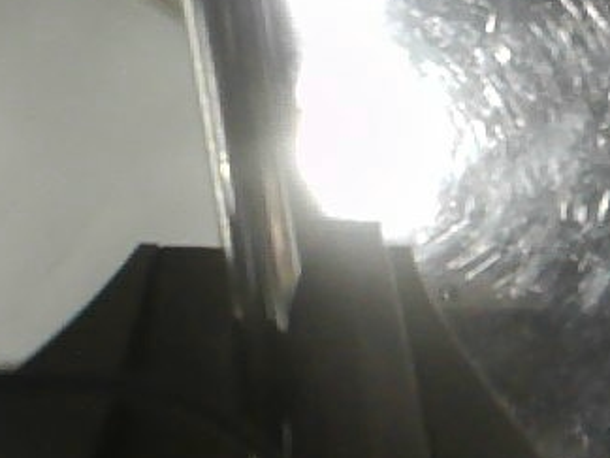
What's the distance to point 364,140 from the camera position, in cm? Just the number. 29.2
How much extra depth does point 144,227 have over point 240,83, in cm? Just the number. 94.5
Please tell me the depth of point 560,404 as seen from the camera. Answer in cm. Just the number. 30.5
